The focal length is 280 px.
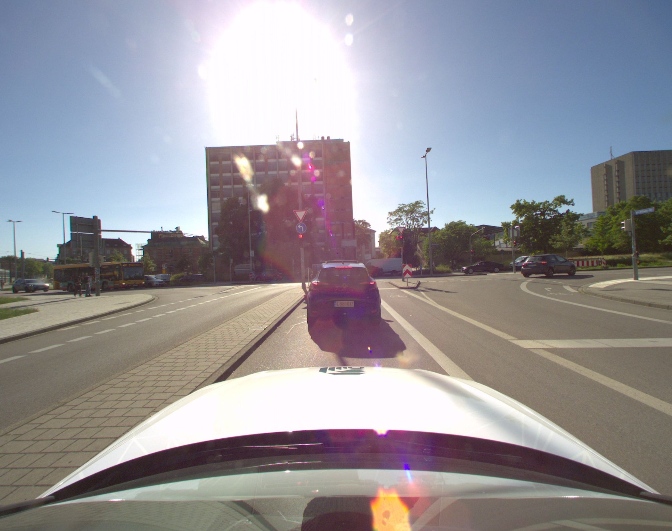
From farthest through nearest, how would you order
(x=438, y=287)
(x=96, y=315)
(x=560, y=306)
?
(x=438, y=287)
(x=96, y=315)
(x=560, y=306)

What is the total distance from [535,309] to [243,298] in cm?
1177

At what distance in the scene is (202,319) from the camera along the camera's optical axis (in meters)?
8.31

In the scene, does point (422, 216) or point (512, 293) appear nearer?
point (512, 293)

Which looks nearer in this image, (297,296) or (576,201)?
(297,296)

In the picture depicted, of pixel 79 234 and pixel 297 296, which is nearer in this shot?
pixel 297 296

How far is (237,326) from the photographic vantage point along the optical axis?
622cm

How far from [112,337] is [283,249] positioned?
156 feet

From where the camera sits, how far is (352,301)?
643cm

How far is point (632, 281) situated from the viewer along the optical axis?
13410 millimetres

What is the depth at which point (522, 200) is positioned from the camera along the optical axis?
4753cm

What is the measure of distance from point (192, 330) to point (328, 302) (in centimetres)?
344

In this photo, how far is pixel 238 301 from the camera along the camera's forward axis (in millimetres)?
12137

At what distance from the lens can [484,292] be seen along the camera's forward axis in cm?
1283

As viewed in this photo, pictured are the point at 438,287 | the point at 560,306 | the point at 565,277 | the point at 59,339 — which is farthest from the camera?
the point at 565,277

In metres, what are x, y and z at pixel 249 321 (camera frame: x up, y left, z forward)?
(-1.38, 2.18, 6.95)

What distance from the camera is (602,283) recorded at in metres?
13.5

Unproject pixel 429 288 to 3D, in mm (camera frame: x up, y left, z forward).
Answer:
(-1235, -5195, 15372)

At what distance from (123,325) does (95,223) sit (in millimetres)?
19222

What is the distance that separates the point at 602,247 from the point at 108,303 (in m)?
67.3

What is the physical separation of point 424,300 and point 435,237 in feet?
127

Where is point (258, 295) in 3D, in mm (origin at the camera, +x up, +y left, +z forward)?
(-1515, 3972, 14172)

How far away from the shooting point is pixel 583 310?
26.5ft
